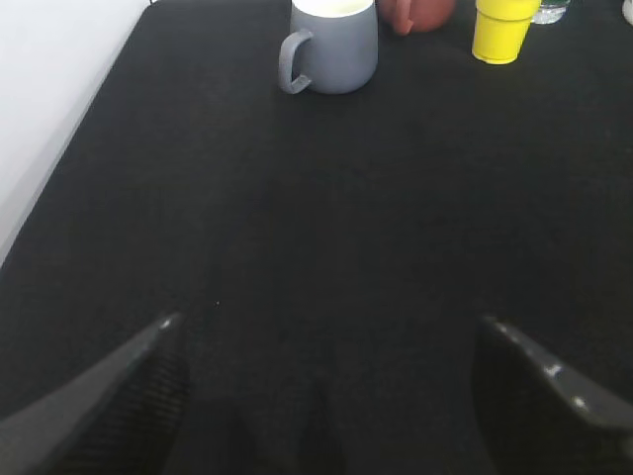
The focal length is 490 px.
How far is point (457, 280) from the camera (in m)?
0.334
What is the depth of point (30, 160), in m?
0.453
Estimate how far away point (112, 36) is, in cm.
56.8
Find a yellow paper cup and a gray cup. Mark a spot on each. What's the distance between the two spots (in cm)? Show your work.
Yellow paper cup: at (504, 20), depth ≈ 47.5 cm
Gray cup: at (330, 48), depth ≈ 45.4 cm
Difference across the image ≈ 17.3 cm
Depth difference = 47.5 − 45.4 = 2.1 cm
Straight-line distance = √(difference across the image² + depth difference²) = √(17.3² + 2.1²) = 17.4 cm
